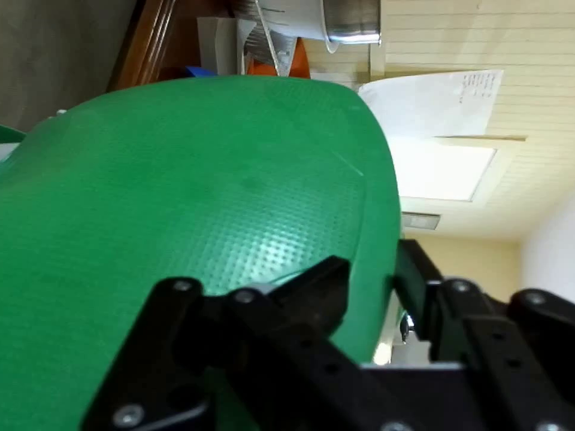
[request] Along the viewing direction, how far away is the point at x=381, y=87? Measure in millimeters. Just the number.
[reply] 2518
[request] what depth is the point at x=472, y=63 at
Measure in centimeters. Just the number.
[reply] 224
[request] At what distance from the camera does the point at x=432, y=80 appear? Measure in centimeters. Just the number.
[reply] 240
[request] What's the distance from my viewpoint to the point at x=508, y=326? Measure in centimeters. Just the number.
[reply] 10
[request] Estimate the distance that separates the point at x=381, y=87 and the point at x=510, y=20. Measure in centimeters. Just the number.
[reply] 74
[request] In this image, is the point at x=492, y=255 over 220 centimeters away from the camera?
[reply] Yes
